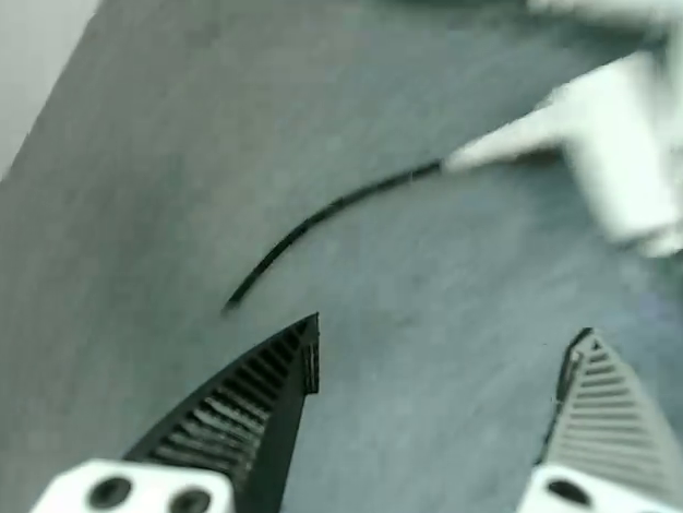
1. The surface at (170, 291) or the blurred white connector @ (620, 147): which one is farther away from the camera?
The surface at (170, 291)
2. What is the true 3D distance from the surface at (412, 330) to the blurred white connector @ (620, 147)?
9.4 centimetres
3. does the surface at (412, 330) sit closer to the lens than the surface at (81, 433) does
Yes
4. If you stretched a string from the surface at (376, 412) straight to the surface at (170, 291), how long would it be?
11.0 centimetres
5. In this image, which is closer: the surface at (298, 298) or the surface at (558, 179)?
The surface at (558, 179)
6. the depth at the surface at (376, 412)?
19.9 centimetres
7. What distance is the surface at (238, 173) from the camera at?
21.8 centimetres
8. Determine the distance from the surface at (81, 433) to the surface at (558, 179).
25.6 centimetres
